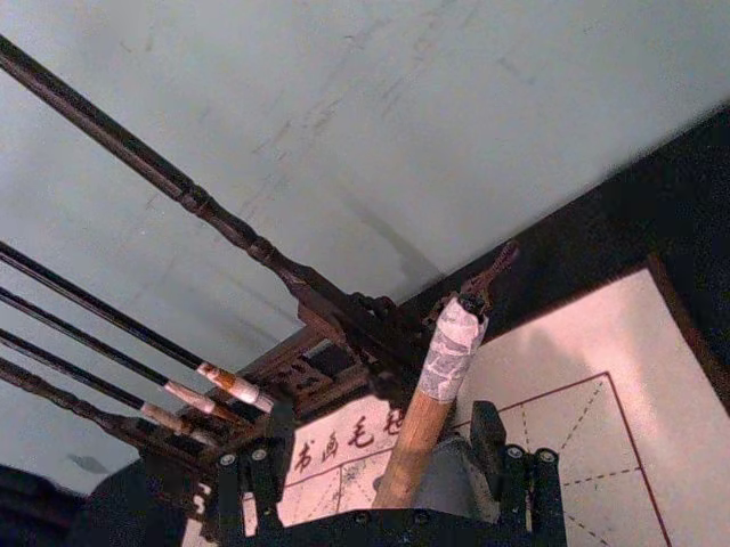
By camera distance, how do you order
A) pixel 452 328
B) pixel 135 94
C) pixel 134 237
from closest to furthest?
1. pixel 452 328
2. pixel 135 94
3. pixel 134 237

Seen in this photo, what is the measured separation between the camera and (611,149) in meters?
0.308

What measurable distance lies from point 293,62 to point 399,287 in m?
0.213

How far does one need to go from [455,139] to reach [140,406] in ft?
0.988

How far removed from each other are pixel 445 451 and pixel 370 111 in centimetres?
22.1

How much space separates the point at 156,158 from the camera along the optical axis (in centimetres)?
20.7

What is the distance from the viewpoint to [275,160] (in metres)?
0.338

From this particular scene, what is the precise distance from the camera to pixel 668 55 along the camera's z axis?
0.871 ft

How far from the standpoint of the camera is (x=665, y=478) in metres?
0.186

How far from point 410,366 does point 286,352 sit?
7.9 centimetres

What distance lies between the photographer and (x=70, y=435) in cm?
71.1

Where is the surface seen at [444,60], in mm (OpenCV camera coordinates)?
(51, -133, 279)

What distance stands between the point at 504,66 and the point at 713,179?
0.137m

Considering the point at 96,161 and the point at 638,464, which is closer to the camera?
the point at 638,464

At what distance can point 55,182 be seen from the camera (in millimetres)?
372

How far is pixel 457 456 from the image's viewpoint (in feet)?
0.641

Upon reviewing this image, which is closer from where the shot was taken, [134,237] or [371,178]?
[371,178]

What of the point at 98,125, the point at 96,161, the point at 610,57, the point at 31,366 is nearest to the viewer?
the point at 98,125

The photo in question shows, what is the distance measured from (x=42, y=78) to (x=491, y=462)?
22.7 cm

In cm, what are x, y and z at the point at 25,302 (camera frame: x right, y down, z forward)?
(-20.6, 1.8, 27.2)

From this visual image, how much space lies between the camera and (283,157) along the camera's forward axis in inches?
13.26

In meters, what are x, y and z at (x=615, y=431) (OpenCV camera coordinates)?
(0.120, 0.075, 0.211)
